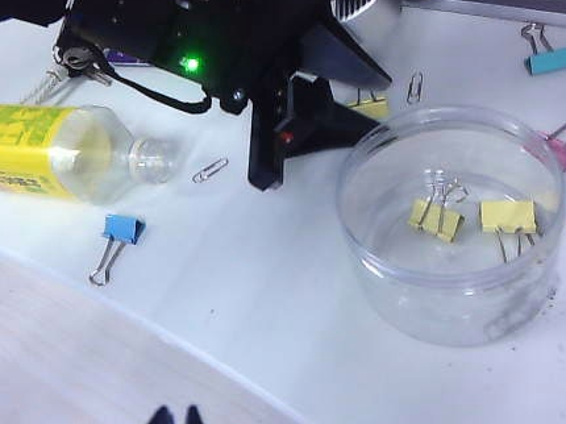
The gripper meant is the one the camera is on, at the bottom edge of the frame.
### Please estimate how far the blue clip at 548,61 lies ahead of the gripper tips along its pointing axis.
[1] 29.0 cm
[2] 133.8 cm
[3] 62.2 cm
1

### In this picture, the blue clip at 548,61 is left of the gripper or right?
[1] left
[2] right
2

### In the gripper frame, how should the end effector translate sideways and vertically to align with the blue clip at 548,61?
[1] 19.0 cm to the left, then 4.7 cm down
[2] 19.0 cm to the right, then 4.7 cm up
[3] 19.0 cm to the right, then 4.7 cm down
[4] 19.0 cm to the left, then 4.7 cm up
3

